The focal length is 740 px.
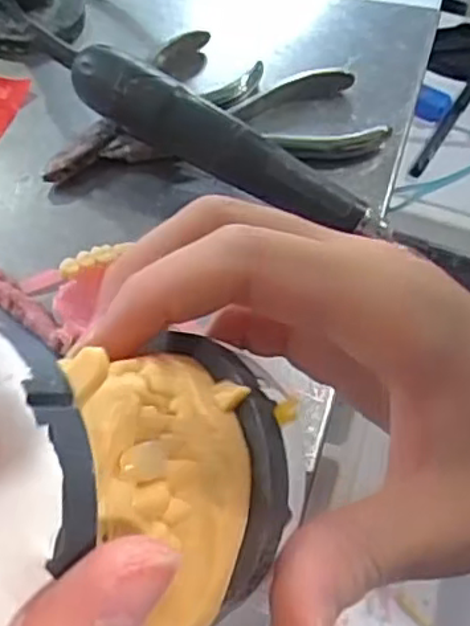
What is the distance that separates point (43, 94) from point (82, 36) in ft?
0.174

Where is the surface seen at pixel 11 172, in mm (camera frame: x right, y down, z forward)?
(-97, -61, 318)

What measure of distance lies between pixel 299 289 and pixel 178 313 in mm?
27

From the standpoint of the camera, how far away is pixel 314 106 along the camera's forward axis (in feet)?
1.226

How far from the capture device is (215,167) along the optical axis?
31.3 centimetres

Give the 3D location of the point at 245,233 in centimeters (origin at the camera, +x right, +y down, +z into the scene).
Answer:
(0.2, -1.7, 16.2)

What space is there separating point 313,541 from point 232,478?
23mm

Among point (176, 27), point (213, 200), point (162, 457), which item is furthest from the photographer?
point (176, 27)

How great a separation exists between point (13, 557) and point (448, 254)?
0.477 m

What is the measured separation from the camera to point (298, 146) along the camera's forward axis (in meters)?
0.339

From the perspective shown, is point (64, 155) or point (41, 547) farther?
point (64, 155)

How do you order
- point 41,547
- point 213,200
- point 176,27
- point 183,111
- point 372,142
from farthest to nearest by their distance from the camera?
point 176,27
point 372,142
point 183,111
point 213,200
point 41,547

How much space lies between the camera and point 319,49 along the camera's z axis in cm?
40.4

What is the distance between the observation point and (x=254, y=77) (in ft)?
1.234

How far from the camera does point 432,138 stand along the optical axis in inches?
23.34

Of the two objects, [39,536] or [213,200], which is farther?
[213,200]

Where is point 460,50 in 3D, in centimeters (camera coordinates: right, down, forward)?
(18.5, -21.6, 64.2)

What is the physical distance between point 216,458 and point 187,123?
0.194 m

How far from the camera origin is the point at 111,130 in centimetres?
32.6

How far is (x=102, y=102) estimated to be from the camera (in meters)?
0.313

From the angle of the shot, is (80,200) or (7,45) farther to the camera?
(7,45)

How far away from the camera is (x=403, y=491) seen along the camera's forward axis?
0.561ft

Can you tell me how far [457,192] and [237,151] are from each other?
29.4 cm
